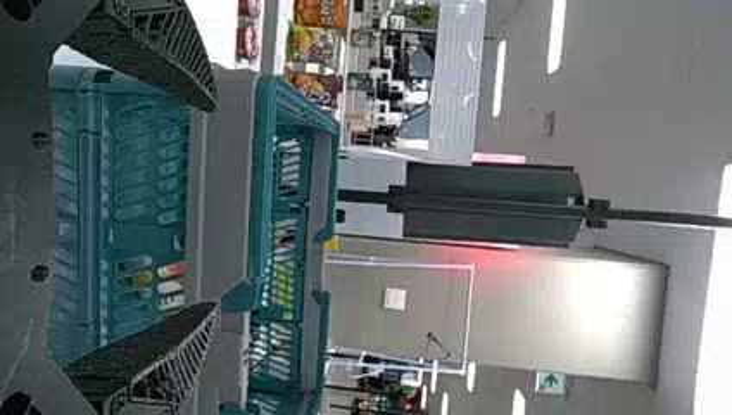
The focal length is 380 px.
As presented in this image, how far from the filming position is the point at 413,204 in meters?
1.489

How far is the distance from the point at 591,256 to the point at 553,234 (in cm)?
101.3

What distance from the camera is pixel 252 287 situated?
28.2 centimetres

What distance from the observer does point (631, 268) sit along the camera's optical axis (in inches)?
84.38

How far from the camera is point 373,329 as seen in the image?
7.583 ft

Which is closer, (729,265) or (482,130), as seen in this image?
(729,265)

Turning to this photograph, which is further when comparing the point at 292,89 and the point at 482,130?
the point at 482,130

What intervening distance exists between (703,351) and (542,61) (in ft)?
11.090

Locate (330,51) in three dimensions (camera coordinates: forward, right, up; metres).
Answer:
(1.552, -0.148, 0.644)

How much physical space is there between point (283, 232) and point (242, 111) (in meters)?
0.333

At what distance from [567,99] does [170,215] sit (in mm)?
3934

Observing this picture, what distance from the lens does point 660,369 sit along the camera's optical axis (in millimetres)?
2081

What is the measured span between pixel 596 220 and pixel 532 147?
9.703 ft

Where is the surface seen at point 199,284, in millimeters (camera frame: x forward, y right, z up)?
(278, -124, -58)

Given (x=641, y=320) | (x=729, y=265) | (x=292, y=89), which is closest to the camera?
(x=292, y=89)

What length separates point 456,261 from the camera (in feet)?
7.378

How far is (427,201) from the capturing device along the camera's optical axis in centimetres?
148.3

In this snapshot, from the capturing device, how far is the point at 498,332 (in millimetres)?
2233

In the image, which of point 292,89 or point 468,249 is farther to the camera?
point 468,249

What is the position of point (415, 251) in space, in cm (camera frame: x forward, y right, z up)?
(228.0, 29.8, -27.7)

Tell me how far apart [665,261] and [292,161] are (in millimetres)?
2431

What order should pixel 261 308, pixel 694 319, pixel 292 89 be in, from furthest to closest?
1. pixel 694 319
2. pixel 261 308
3. pixel 292 89

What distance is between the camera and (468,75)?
1.616 meters
